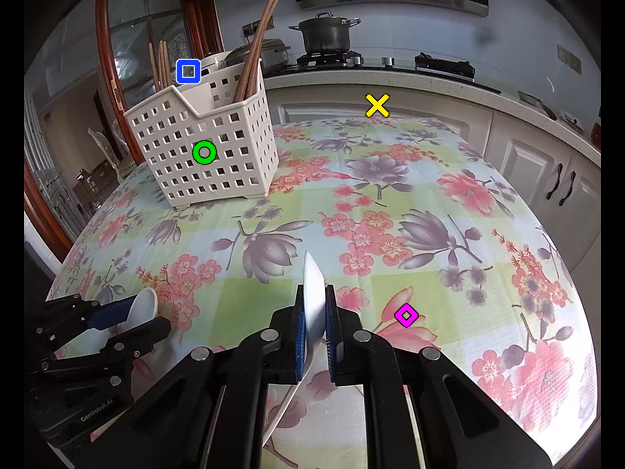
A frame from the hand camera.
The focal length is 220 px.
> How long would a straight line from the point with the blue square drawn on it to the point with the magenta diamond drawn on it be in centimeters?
182.5
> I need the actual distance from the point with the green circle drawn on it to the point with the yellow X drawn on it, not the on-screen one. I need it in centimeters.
52.7
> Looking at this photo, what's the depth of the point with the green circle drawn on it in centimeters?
19.3
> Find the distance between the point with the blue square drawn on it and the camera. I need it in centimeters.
106.5
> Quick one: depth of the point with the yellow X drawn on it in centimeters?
52.6
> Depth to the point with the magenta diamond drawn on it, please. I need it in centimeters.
13.0
